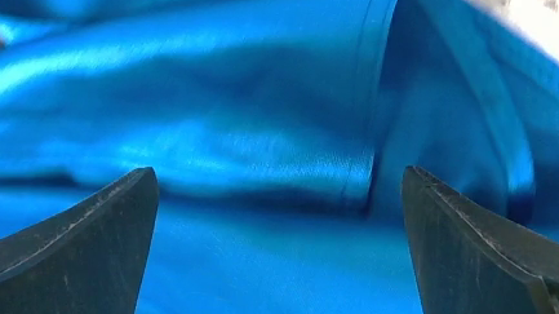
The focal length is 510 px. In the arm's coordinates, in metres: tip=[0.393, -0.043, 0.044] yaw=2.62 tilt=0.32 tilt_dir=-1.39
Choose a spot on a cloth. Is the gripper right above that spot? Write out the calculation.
Cloth: at (200, 31)
Spot straight below the gripper: (283, 161)
Gap right in the picture ≈ -0.024 m
Gap up in the picture ≈ 0.039 m
Picture right, in the arm's axes = (cos(yaw), sin(yaw)) = (cos(2.62), sin(2.62)) = (-0.867, 0.498)
Picture up, in the arm's axes = (-sin(yaw), cos(yaw)) = (-0.498, -0.867)
Move = gap right × picture right + gap up × picture up = -0.024 × (-0.867, 0.498) + 0.039 × (-0.498, -0.867) = (0.001, -0.046) m
Goal = tip + move = (0.393, -0.043) + (0.001, -0.046) = (0.394, -0.089) m
Length of the move = √(0.001² + (-0.046)²) = 0.046 m
Lined up (within 0.02 m)? 0.046 ≥ 0.02, so no
